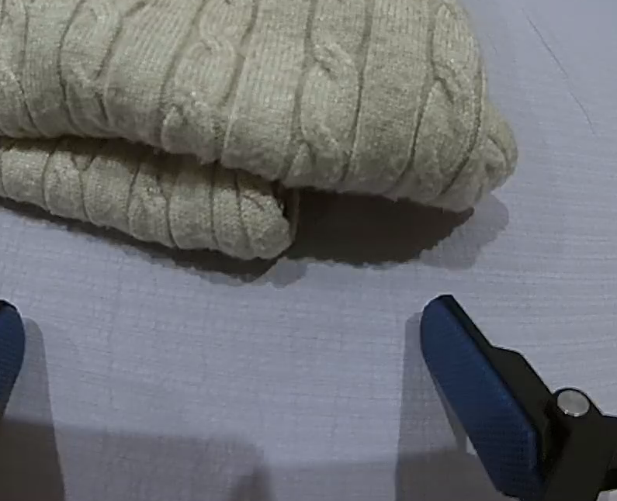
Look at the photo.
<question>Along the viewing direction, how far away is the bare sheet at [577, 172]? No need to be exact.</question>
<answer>0.15 meters</answer>
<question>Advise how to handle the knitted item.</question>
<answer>Grip gently without snagging the knit.</answer>
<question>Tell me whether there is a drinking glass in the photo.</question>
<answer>No, there is no drinking glass in view.</answer>
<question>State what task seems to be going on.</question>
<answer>The gripper seems to be folding or handling a knitted garment.</answer>
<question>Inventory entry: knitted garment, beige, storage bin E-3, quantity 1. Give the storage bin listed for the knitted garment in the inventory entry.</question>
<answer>The knitted garment is listed in storage bin E-3.</answer>
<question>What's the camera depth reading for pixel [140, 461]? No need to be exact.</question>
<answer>0.09 meters</answer>
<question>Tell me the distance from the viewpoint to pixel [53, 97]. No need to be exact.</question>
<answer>0.10 meters</answer>
